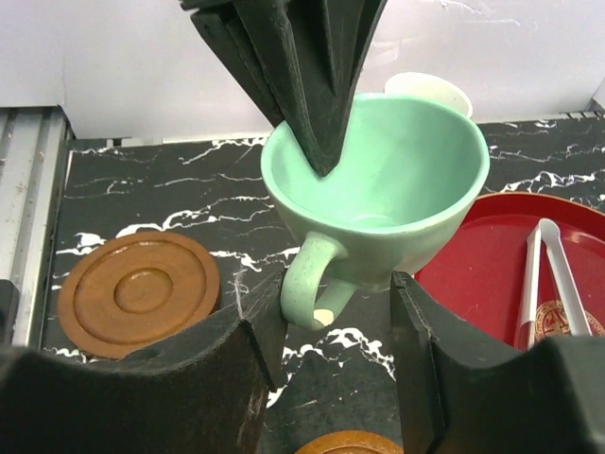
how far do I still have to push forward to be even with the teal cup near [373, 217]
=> about 54 millimeters
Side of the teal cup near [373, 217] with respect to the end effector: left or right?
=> right
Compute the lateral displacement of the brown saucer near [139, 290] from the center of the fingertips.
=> 156 millimeters to the left
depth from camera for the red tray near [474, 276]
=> about 375 millimeters
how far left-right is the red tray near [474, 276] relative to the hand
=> 115 millimeters to the right
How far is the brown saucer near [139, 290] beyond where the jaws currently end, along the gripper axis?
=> about 82 millimeters
